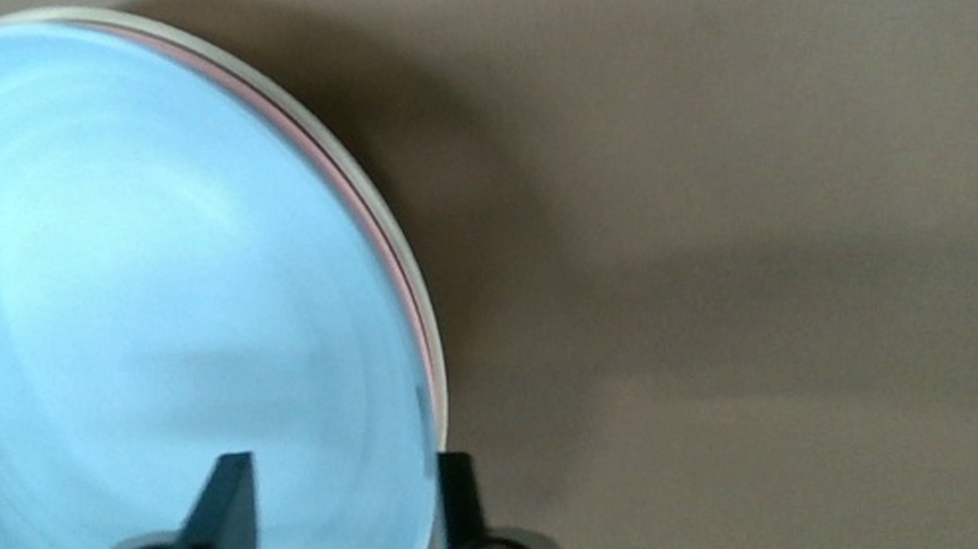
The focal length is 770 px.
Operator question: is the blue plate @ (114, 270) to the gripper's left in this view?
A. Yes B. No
A.
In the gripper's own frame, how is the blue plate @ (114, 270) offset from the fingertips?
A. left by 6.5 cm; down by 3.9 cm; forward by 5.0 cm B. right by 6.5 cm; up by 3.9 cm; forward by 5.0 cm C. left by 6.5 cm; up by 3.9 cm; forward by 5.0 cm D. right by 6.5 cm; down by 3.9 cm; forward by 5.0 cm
C.
